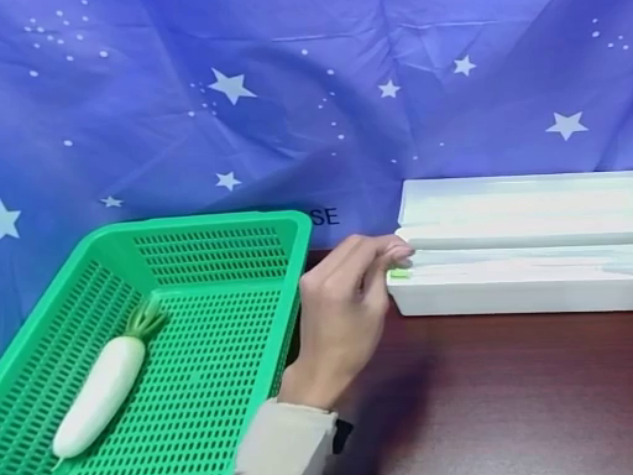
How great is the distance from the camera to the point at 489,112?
1.879 ft

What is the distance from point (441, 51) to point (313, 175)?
0.247 m

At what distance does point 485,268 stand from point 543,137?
0.581ft

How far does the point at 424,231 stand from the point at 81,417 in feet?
1.295

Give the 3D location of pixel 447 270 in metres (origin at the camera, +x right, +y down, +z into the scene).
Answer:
(0.138, 0.040, 0.611)

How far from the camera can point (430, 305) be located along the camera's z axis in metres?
0.635

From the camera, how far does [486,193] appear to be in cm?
67.3

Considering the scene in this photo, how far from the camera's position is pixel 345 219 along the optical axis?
770 mm

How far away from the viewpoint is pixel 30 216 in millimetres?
699

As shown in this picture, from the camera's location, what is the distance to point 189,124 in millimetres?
667

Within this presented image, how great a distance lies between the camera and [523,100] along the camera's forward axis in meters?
0.557

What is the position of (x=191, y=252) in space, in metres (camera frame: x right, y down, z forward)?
(-0.141, 0.019, 0.773)

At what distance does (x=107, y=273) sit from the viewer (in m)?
0.776

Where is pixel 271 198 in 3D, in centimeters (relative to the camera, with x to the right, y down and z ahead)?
(-5.0, -5.3, 74.3)

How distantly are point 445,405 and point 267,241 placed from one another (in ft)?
1.000

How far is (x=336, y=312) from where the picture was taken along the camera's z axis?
0.442 metres
